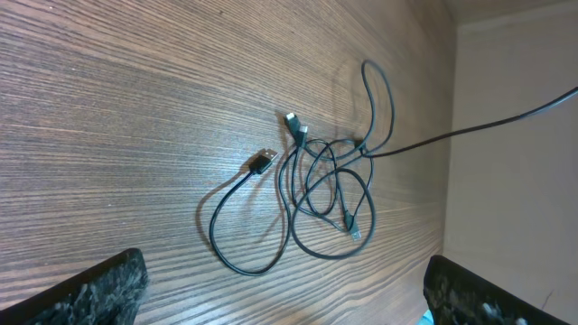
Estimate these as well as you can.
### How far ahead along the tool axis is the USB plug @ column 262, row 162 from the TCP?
17.9 cm

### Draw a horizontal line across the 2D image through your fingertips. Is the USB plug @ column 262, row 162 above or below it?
above

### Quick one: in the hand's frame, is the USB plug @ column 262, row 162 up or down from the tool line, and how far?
down 5.0 cm

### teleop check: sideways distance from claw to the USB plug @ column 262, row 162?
left 2.6 cm

